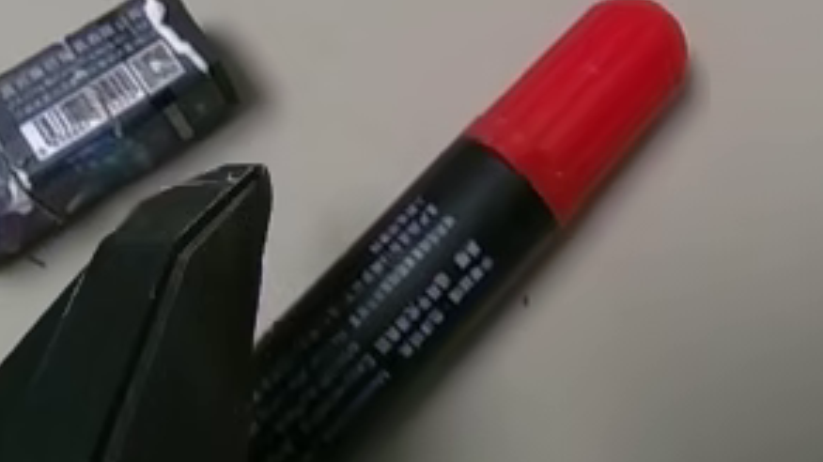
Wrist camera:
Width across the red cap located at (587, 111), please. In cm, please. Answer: approx. 1.7 cm
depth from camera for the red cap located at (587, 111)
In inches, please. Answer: approx. 5.6 in
